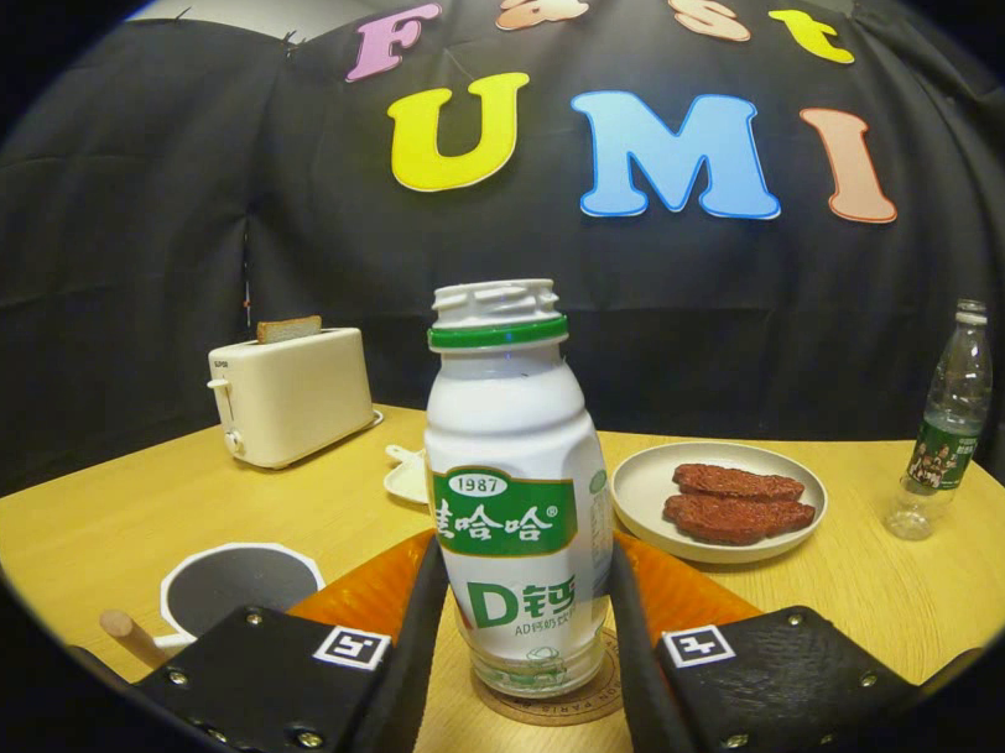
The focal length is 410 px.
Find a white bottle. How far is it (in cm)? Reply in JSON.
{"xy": [517, 480], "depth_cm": 9.8}
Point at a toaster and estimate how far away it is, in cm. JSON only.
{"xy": [292, 399], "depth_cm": 46.4}
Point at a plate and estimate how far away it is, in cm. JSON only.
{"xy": [645, 476], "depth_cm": 37.2}
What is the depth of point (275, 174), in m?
0.859
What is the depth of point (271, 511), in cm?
34.2
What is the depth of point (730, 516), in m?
0.277
